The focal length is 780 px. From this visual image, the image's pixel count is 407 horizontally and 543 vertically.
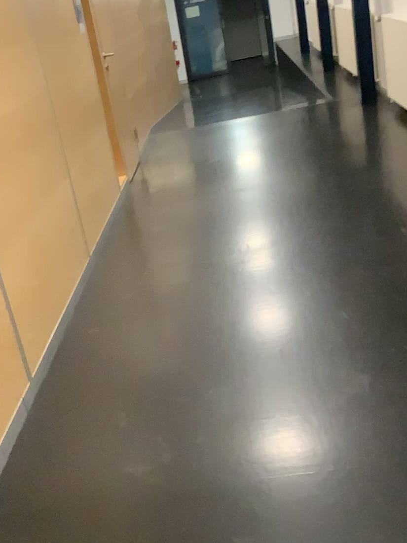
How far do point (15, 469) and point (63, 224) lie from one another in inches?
70.2

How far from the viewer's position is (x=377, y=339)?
311 cm

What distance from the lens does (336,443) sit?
248 centimetres

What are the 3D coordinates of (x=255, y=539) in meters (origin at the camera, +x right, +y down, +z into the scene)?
(0.14, 0.74, 2.11)

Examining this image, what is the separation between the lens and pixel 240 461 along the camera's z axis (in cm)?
248

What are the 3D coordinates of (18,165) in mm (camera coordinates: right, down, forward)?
(-825, -471, 3517)

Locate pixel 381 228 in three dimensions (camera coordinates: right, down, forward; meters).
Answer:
(0.98, -0.23, 4.37)

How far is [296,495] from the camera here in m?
2.26

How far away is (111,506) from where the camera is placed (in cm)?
237

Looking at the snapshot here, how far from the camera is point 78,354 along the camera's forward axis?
11.5 feet

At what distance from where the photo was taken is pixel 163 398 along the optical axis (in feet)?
9.73

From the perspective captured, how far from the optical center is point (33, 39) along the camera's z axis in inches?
167

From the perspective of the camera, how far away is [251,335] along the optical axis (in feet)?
11.0

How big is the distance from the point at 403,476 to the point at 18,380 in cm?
155
